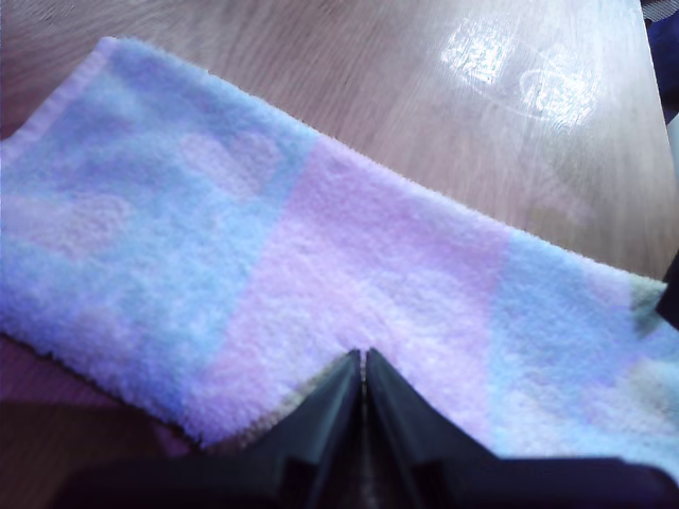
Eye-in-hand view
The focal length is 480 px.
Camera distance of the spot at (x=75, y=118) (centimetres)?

15.1 cm

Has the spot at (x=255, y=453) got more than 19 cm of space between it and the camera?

no

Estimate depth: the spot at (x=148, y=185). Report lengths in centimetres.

14.7 cm

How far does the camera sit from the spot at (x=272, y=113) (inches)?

6.8 in

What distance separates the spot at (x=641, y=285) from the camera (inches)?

6.8 in

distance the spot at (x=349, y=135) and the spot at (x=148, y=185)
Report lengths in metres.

0.102 m

